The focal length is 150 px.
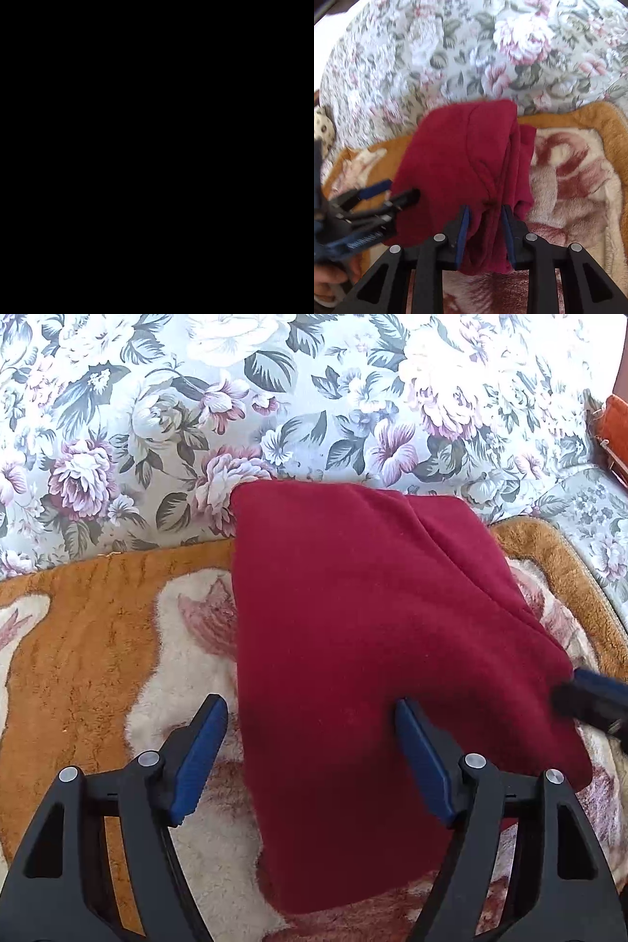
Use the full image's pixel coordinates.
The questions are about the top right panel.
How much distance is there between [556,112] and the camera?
0.258 metres

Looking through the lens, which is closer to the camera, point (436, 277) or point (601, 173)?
point (436, 277)

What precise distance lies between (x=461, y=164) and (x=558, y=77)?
0.243 meters

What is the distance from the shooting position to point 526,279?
0.103 metres

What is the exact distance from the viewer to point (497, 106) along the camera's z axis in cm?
19.9

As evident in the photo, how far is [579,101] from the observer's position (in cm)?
22.5

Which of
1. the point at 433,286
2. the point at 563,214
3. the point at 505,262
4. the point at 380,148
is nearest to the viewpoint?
the point at 433,286

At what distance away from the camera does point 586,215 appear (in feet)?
0.404

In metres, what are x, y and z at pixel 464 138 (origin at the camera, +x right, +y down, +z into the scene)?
(-0.008, -0.022, 0.180)

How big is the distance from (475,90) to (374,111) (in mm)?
350

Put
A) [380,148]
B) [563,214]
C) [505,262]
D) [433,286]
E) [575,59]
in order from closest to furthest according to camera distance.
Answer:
[433,286], [505,262], [563,214], [575,59], [380,148]

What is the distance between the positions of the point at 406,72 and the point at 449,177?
0.325m

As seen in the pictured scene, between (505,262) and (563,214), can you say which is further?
(563,214)

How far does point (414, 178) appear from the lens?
0.178 m

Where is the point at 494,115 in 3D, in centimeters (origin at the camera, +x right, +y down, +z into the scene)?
(3.0, -5.4, 18.6)

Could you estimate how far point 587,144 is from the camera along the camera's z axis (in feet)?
0.574

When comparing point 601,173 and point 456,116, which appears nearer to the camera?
point 601,173

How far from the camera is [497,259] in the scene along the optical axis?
108 mm

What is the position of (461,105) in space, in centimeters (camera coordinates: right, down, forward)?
(-1.8, -8.7, 24.5)

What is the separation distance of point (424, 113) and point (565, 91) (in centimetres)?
32.5

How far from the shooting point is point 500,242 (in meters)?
0.117

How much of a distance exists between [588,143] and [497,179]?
16.4 cm

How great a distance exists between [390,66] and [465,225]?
0.444 meters
